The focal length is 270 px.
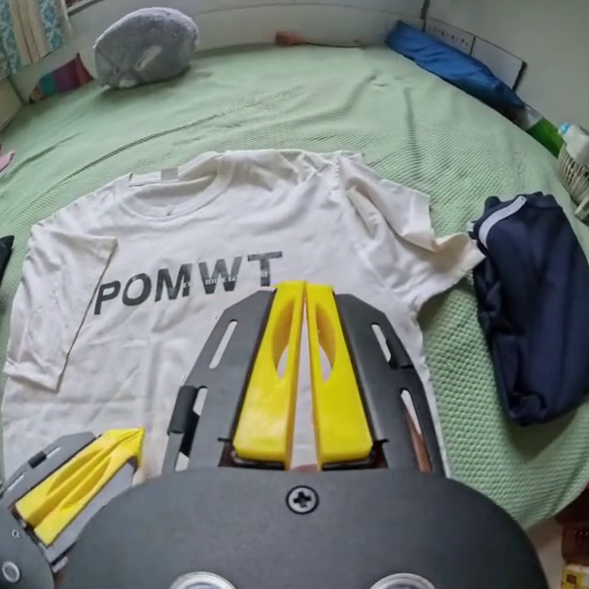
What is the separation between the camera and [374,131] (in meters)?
0.533

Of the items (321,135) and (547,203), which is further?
(321,135)

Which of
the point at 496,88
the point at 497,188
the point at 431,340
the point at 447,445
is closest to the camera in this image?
the point at 447,445

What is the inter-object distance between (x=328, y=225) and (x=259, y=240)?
0.099 m

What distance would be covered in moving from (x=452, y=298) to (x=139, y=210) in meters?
0.519

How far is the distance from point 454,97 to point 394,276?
869 millimetres

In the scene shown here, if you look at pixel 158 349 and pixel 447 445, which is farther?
pixel 158 349

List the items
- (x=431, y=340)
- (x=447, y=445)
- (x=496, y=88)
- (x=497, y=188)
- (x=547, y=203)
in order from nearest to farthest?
(x=447, y=445) < (x=431, y=340) < (x=547, y=203) < (x=497, y=188) < (x=496, y=88)

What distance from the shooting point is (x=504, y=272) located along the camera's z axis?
279 mm

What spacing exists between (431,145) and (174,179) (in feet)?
1.806

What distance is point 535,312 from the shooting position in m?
0.268

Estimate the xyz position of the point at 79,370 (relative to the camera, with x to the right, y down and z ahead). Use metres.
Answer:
(-0.301, 0.105, 0.303)

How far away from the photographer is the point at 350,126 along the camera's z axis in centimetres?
54.5

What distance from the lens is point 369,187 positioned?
369mm

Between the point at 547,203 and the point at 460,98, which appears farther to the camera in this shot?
the point at 460,98

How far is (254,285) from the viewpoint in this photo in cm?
33.9

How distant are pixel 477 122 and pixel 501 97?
330mm

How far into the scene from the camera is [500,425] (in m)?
0.254

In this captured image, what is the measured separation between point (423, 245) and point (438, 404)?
0.204 m

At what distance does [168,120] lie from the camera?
63.9 cm

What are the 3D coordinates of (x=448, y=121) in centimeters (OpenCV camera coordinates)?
(41.8, -47.9, 58.5)

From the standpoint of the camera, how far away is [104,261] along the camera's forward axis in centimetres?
38.0

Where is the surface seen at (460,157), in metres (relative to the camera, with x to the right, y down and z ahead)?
(0.371, -0.311, 0.498)
